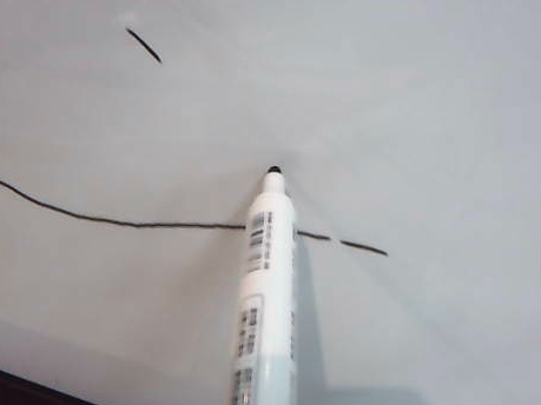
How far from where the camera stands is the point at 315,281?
0.693 feet

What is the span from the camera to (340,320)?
213 mm

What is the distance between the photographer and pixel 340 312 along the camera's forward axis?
0.21 meters

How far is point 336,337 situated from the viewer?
21.6 centimetres
